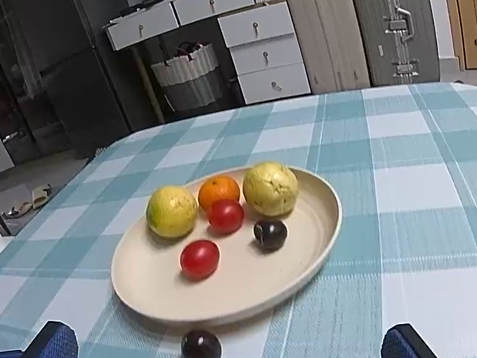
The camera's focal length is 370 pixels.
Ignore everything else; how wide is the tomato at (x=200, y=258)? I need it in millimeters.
About 30 mm.
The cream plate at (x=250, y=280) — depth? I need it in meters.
About 0.276 m.
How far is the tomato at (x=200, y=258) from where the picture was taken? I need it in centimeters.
About 27.9 cm.
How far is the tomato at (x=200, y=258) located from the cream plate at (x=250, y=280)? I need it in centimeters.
About 4.1 cm.
